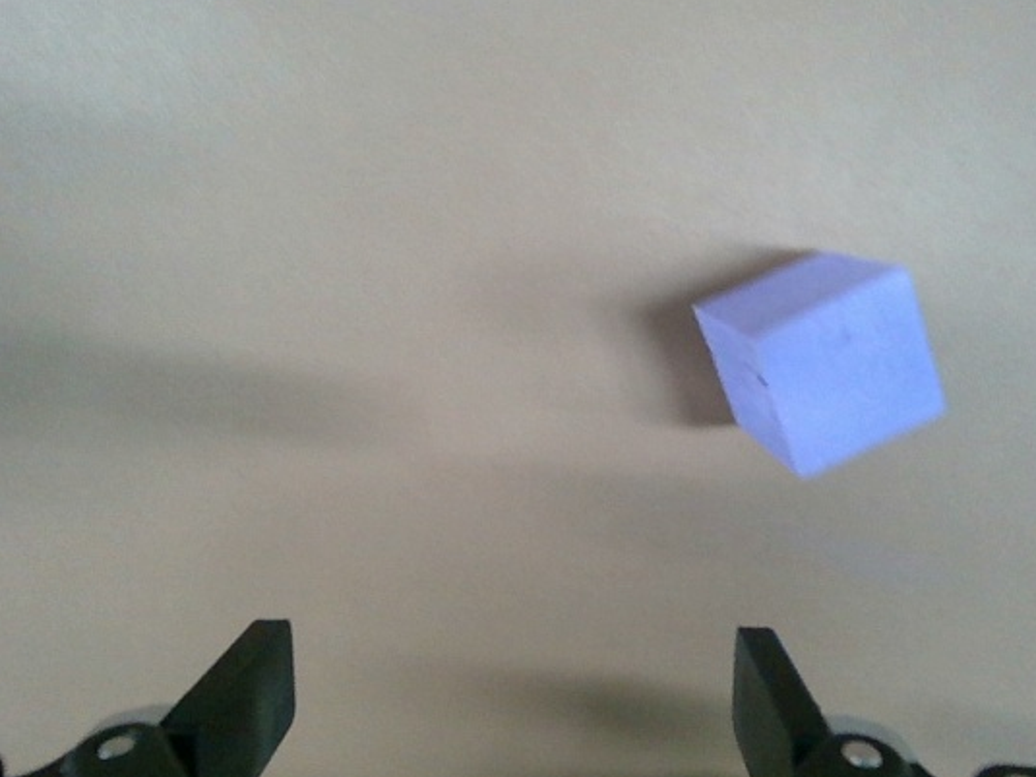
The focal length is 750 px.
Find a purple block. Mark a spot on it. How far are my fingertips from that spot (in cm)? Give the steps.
Where the fingertips would meet: at (514, 664), depth ~ 16.4 cm
Purple block: at (820, 351), depth ~ 26.1 cm
Ahead = object depth - fingertip depth = 26.1 - 16.4 = 9.7 cm
Right of the fingertips ~ 10.0 cm
Down from the fingertips ~ -7.2 cm
Total distance = sqrt(ahead**2 + right**2 + down**2) = sqrt(9.7**2 + 10.0**2 + (-7.2)**2) = 15.7 cm
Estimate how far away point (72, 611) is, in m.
0.31
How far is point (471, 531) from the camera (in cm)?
32.4
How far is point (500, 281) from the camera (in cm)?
29.6
